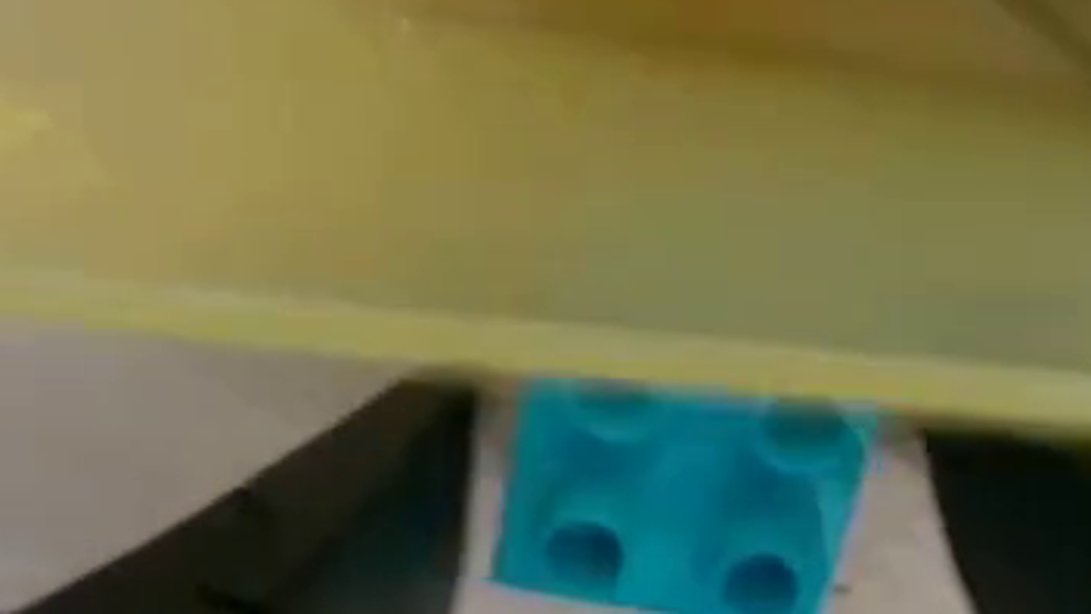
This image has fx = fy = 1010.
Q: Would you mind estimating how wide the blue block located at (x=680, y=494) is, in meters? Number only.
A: 0.031
